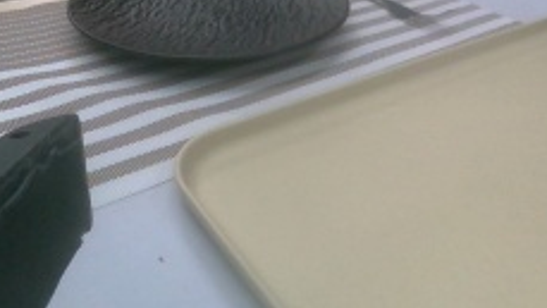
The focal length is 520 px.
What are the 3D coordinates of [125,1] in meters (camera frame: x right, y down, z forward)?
(-0.116, -0.120, 0.398)

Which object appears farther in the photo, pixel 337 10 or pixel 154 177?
pixel 337 10

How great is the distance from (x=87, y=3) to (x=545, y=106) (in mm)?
323

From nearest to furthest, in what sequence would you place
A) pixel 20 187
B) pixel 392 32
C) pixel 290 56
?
pixel 20 187
pixel 290 56
pixel 392 32

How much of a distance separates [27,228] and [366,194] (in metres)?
0.189

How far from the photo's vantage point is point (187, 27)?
376 millimetres

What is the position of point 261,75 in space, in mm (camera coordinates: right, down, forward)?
(-8, -52, 339)

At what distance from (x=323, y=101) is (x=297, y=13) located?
126mm

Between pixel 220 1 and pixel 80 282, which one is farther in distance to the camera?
pixel 220 1

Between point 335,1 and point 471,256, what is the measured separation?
0.783ft

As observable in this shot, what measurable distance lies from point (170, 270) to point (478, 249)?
12.7cm

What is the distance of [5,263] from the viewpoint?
0.226ft

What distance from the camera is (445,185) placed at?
25.3 centimetres

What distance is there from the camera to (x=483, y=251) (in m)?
0.220

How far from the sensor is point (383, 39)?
0.389 m

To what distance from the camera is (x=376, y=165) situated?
263 millimetres

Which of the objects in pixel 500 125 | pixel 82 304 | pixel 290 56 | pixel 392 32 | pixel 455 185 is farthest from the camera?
pixel 392 32

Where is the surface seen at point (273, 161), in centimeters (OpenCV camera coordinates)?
(0.0, 0.3, 26.2)

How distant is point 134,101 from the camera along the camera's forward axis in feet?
1.006

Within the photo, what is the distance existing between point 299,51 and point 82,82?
0.489ft

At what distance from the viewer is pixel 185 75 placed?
0.335 metres

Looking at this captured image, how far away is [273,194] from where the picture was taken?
0.243 meters

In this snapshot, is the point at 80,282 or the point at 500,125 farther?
the point at 500,125
